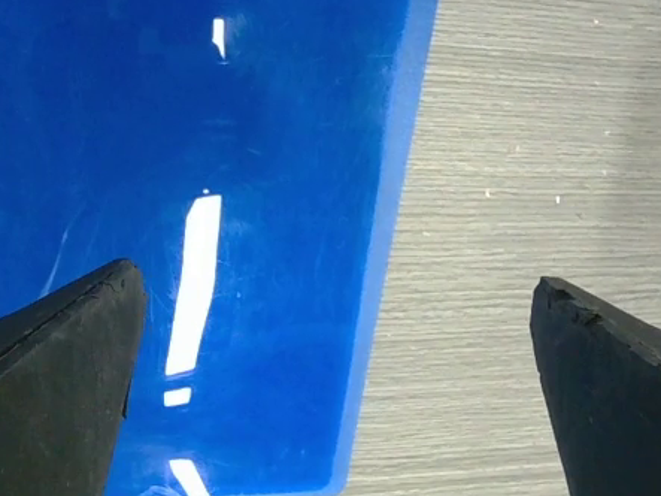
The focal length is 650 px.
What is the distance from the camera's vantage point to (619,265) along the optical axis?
1.009 feet

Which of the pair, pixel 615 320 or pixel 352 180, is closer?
pixel 615 320

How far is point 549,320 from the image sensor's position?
13.4cm

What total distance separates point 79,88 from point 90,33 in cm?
2.1

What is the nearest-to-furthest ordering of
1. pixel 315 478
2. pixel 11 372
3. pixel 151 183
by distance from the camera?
1. pixel 11 372
2. pixel 151 183
3. pixel 315 478

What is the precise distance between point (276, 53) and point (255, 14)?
0.054 feet

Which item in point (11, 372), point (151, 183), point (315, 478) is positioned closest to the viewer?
point (11, 372)

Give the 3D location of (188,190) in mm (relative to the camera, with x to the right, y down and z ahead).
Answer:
(-57, -23, 260)

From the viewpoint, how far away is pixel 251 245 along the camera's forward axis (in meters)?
0.272

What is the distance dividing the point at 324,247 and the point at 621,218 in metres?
0.142

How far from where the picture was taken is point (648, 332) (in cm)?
10.4

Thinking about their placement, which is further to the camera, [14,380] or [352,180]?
[352,180]

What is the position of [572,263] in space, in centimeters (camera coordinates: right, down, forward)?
(11.5, 0.7, 30.3)

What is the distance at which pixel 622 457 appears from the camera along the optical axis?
101 mm

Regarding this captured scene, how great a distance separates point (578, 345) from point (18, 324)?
98 mm

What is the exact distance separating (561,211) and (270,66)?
5.80 inches

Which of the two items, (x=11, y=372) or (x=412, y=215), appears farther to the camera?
(x=412, y=215)

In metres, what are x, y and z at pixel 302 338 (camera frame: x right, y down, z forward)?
(-0.012, 0.040, 0.291)

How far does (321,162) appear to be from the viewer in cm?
26.5

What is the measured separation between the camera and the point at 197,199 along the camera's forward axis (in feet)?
0.859

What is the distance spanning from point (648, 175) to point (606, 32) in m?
0.071

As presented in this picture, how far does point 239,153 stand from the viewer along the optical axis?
0.258 m

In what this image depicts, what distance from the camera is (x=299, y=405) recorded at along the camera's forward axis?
0.991ft
